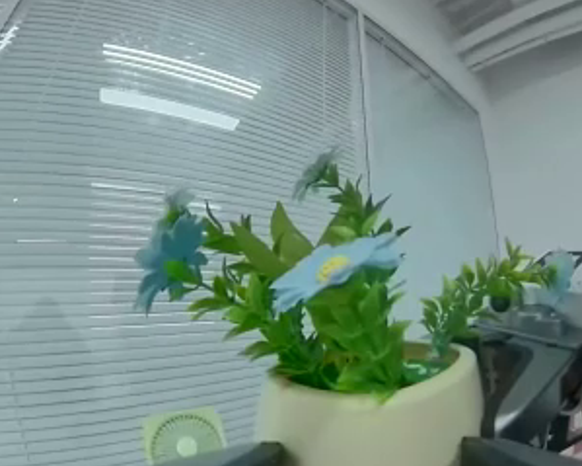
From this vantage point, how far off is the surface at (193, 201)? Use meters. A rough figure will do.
Roughly 0.58 metres from the viewpoint.
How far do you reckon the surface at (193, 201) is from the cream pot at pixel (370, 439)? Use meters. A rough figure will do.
Straight line: 0.57 metres.
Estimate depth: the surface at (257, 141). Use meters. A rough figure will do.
It's about 0.68 metres away.
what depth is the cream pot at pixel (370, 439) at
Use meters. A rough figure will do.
0.06 metres from the camera.
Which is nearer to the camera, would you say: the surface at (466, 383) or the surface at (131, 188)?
The surface at (466, 383) is nearer the lens.
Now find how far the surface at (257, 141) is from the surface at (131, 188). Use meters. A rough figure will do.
approx 0.28 metres
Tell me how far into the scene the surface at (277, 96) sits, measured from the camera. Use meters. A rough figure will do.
About 0.73 metres.
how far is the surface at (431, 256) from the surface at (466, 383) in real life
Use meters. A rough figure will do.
Close to 0.88 metres.
